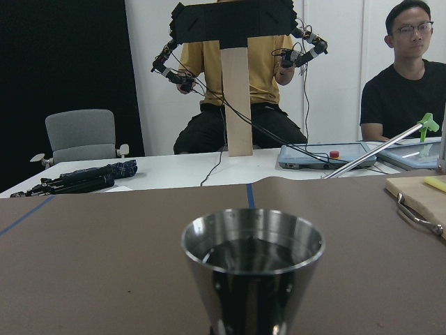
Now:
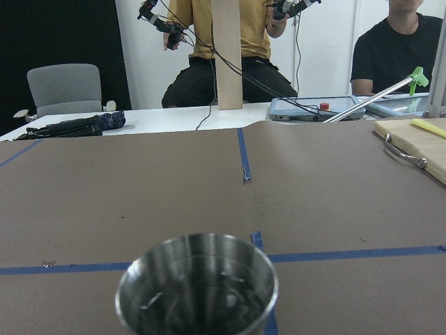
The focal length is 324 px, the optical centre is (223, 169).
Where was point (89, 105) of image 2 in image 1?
[103, 148]
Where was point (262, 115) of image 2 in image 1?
[272, 162]
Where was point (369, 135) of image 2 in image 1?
[381, 193]
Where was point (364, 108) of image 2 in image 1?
[374, 156]
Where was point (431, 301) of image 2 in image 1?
out of view
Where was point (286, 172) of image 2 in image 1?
hidden
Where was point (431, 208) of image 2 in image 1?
out of view
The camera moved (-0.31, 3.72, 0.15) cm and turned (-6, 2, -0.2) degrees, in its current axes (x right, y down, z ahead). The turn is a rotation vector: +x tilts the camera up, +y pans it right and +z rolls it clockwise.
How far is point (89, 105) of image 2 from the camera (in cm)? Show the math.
Match in image 1: (103, 148)
Lens distortion: small
With the camera's turn undone = (103, 148) rotated by (6, -2, 0.2) degrees = (88, 113)
Disparity in y = 113 - 105 = 8 px, too small to triangulate
Estimated depth ~ 149.4 cm
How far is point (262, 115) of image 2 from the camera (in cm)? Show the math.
Match in image 1: (272, 162)
Lens distortion: small
With the camera's turn undone = (272, 162) rotated by (6, -2, 0.2) degrees = (261, 128)
Disparity in y = 128 - 115 = 13 px
Pixels from centre = 128 - 169 = -41 px
Depth = (focal length * move down - pixels from centre * move ahead) / disparity = (324 * 3.72 - (-41) * 0.15) / 13 = (1205.28 - (-6.15)) / 13 = 1211.43 / 13 = 93.2 cm
